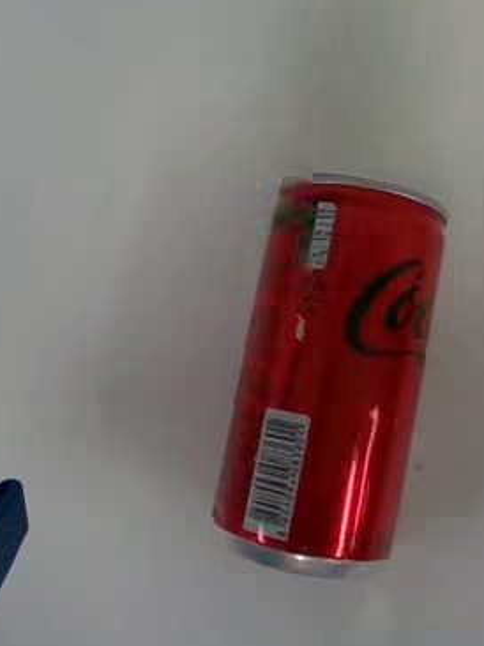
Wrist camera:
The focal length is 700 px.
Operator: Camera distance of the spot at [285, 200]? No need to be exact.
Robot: ~20 centimetres
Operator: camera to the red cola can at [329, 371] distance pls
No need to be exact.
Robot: ~18 centimetres
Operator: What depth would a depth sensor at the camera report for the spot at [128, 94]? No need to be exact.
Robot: ~25 centimetres
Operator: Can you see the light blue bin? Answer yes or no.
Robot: No
